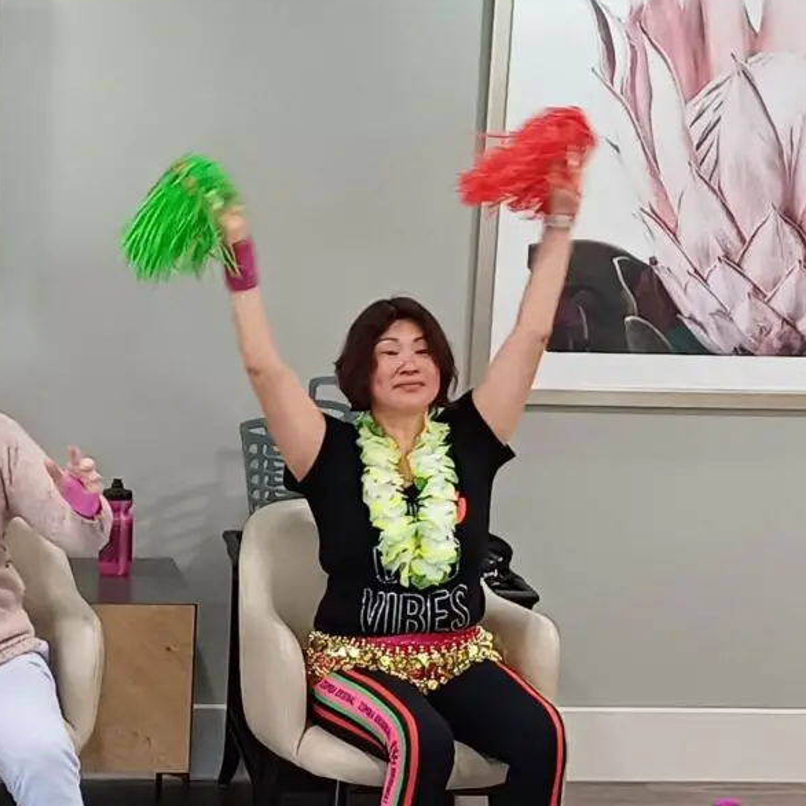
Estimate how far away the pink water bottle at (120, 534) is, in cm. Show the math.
Edge pixels: (120, 479), (112, 577)
Actual size: about 19.4 cm
Size in the image = sqrt((120 - 112)^2 + (577 - 479)^2) = 98 px
Focal length: about 1600 px
Depth = focal length * actual size / size in the image = 1600 * 19.4 / 98 = 316.7 cm
